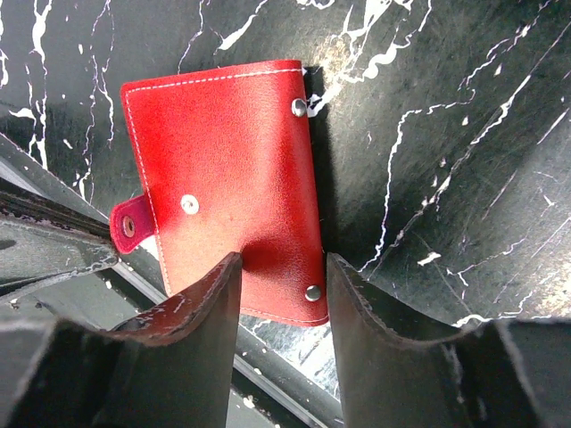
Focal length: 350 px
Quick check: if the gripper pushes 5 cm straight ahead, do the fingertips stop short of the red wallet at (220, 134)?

No

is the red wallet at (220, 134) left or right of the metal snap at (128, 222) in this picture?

Right

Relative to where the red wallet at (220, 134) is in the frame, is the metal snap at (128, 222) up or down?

Down

